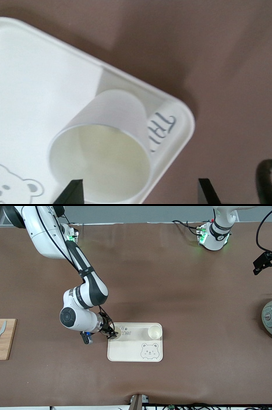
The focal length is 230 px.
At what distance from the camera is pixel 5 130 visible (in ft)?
0.869

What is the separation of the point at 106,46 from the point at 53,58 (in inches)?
2.06

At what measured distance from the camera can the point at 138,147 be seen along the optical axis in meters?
0.204

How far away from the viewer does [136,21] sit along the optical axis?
0.201 meters

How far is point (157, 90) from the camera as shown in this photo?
0.219m

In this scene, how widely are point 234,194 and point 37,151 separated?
0.252 metres

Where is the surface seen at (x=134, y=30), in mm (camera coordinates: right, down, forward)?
(-1, -65, 205)

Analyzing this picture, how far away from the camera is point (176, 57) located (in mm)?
211

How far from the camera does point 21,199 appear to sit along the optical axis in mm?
318

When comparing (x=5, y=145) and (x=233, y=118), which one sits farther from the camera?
(x=5, y=145)

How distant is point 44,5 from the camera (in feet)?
0.667

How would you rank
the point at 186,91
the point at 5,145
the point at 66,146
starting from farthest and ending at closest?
the point at 5,145, the point at 186,91, the point at 66,146

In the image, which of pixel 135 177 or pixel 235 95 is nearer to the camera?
pixel 135 177

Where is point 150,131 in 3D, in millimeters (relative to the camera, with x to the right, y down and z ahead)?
(15, 32, 245)

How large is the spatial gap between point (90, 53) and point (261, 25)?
15.8 cm

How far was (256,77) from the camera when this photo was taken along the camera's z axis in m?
0.211

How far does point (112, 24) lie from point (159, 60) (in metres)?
0.053

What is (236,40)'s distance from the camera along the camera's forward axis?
0.652 feet

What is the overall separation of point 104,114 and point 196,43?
10.8cm

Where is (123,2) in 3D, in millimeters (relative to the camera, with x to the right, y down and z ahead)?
(-11, -86, 196)

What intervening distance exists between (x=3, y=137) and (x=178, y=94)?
0.205 metres

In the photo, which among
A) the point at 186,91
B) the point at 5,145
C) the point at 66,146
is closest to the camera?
the point at 66,146

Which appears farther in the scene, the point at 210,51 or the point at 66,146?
the point at 210,51
